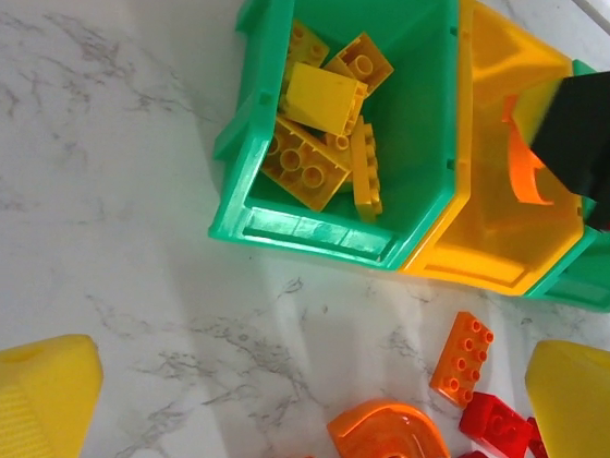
measured depth of the surface at [535, 96] (cm): 21.7
true distance the surface at [535, 96] to the desk at [93, 185] (cm): 23.5
the desk at [93, 185] depth value (cm): 22.5
lens-to-surface at [325, 170] distance (cm): 24.6
farther of the surface at [120, 108] and the surface at [592, 445]: surface at [120, 108]
